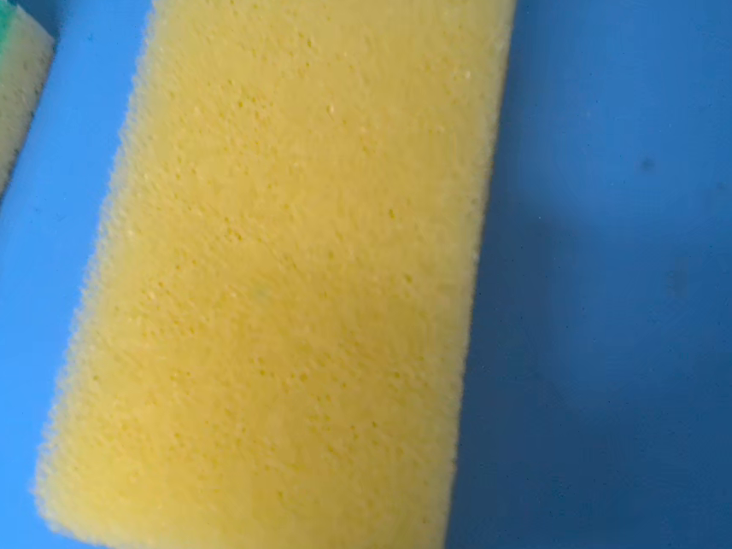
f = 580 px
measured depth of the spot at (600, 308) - 0.11 meters
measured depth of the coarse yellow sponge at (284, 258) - 0.10 meters
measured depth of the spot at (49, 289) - 0.13 meters
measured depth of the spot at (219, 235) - 0.10 meters
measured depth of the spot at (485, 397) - 0.11 meters
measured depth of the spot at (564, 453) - 0.11 meters
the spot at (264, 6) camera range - 0.11 meters
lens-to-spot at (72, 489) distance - 0.09 meters
